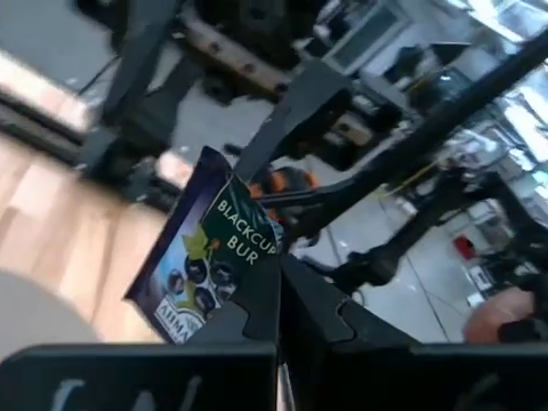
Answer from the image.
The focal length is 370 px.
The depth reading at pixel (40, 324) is 38.8 cm.
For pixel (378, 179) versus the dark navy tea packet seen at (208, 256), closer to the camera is the dark navy tea packet seen at (208, 256).
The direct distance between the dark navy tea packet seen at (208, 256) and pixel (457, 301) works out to 521.2 cm.
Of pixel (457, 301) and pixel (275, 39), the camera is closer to pixel (275, 39).
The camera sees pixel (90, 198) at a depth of 55.1 cm.
